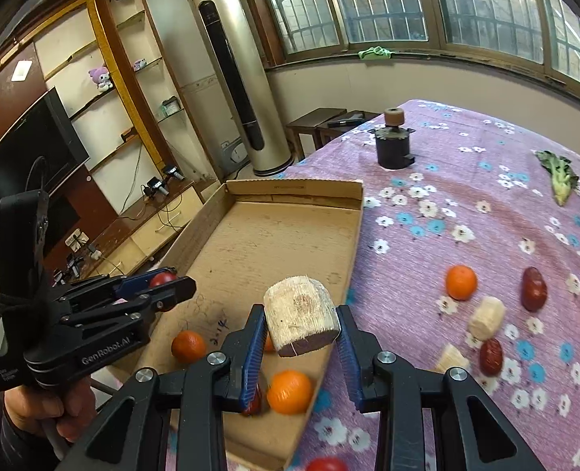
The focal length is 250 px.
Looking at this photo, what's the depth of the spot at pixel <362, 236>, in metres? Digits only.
0.277
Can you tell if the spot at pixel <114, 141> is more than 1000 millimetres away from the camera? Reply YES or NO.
YES.
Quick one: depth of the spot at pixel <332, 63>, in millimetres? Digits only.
1329
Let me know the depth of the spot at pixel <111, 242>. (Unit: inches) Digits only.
56.6
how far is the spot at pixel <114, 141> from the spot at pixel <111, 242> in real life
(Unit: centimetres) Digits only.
78.3
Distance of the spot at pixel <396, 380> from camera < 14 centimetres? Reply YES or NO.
YES.
